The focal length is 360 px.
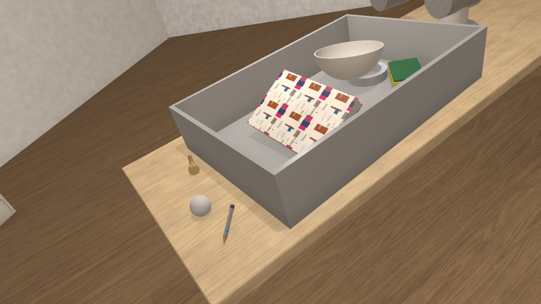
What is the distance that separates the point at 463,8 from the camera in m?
0.950

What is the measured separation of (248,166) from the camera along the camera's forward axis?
59.4 centimetres

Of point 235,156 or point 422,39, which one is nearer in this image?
point 235,156

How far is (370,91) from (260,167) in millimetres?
465

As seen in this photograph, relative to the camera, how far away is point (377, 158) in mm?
680

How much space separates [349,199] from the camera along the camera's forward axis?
2.023ft

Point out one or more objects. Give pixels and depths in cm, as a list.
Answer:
- pencil [228,223]: 62.8 cm
- bowl [351,63]: 82.4 cm
- book [301,111]: 74.7 cm
- bolt [193,167]: 77.1 cm

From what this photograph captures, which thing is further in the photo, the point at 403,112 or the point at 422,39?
the point at 422,39

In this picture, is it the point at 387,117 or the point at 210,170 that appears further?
the point at 210,170

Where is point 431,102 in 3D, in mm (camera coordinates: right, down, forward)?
(331, -101, 730)

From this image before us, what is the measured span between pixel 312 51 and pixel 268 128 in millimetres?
347

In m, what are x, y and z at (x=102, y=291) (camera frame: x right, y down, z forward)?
(-0.659, 0.548, 1.391)

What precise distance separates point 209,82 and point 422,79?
234.9cm

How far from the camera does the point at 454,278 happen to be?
1.105 m

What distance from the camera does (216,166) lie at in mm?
757

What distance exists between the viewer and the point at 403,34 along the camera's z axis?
0.924 m

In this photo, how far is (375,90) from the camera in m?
0.890

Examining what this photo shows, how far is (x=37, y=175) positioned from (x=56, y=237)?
0.774 metres
